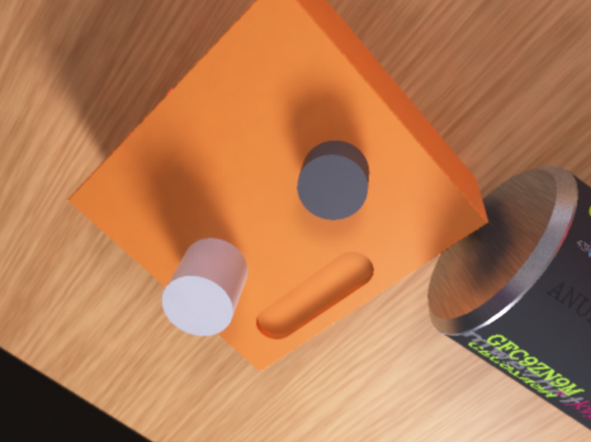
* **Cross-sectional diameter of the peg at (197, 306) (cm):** 3
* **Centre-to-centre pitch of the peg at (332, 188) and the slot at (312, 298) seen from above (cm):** 6
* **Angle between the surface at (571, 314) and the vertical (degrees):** 76
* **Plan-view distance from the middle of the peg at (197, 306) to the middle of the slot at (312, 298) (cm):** 4
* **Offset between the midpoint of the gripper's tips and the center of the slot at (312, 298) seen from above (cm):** 7
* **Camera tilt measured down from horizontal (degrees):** 62
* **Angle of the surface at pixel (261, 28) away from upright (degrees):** 90
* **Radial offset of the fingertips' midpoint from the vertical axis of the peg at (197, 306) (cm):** 7
